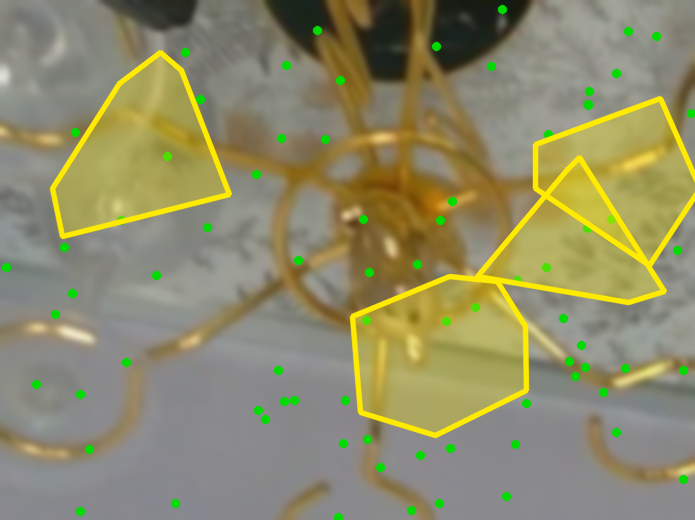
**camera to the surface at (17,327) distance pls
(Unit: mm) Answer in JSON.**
{"value_mm": 300}

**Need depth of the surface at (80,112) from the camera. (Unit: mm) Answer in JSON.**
{"value_mm": 263}

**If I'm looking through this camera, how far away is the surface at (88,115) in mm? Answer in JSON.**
{"value_mm": 263}

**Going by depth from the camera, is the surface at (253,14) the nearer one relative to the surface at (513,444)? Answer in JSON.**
{"value": true}

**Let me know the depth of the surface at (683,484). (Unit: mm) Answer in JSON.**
{"value_mm": 680}

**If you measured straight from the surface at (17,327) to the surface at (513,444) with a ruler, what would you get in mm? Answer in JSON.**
{"value_mm": 437}

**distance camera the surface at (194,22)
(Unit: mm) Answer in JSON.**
{"value_mm": 567}

